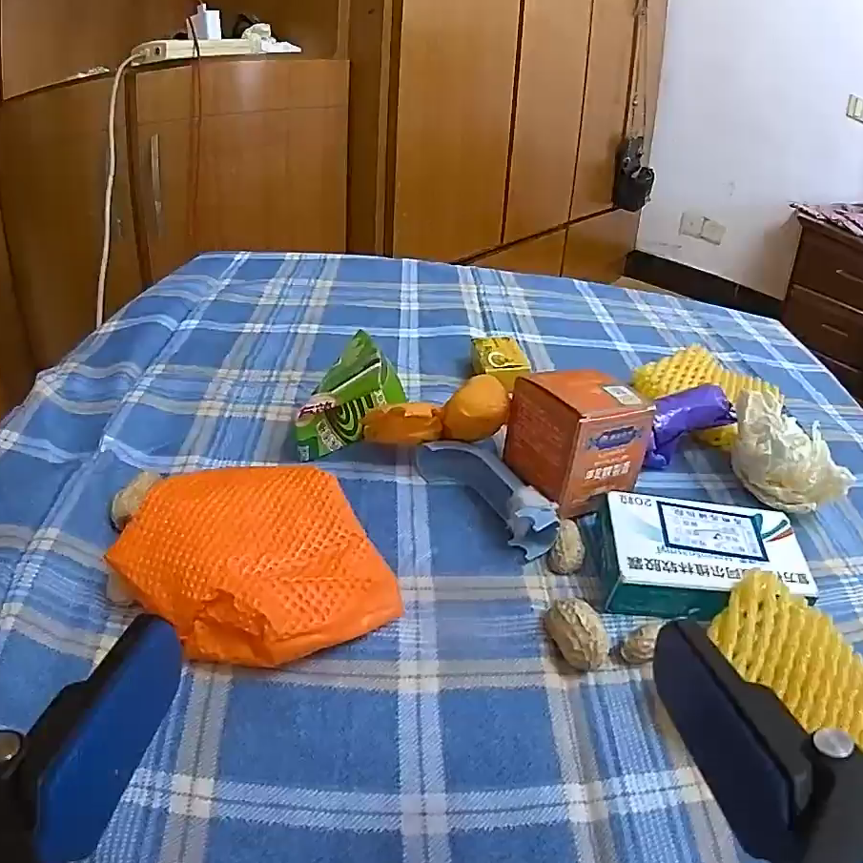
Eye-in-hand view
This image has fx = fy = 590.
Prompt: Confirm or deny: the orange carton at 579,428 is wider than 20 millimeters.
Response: Yep

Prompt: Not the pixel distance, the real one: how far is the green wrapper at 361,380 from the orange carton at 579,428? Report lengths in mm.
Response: 91 millimeters

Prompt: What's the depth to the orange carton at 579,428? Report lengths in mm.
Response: 212 millimeters

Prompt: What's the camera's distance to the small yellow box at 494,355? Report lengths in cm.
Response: 32.7 centimeters

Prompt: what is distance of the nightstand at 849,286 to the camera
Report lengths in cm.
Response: 144.9 centimeters

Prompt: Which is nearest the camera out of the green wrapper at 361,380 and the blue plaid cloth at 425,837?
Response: The blue plaid cloth

